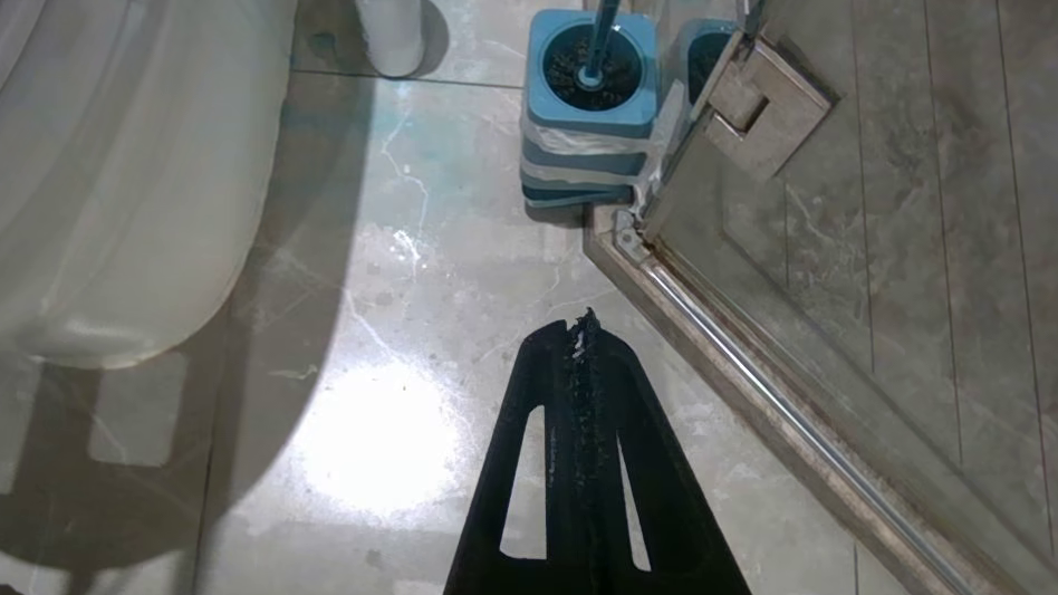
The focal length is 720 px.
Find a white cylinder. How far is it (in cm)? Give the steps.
Location: (390, 24)
Opposite edges: (362, 30), (422, 25)
Size in pixels = √((422 - 362)² + (30 - 25)²) = 60 px
Physical size ≈ 5.7 cm
Depth = focal length · physical size / size in pixels = 720 · 5.7 / 60 = 68.4 cm
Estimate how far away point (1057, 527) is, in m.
0.498
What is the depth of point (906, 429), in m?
0.545
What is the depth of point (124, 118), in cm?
38.6
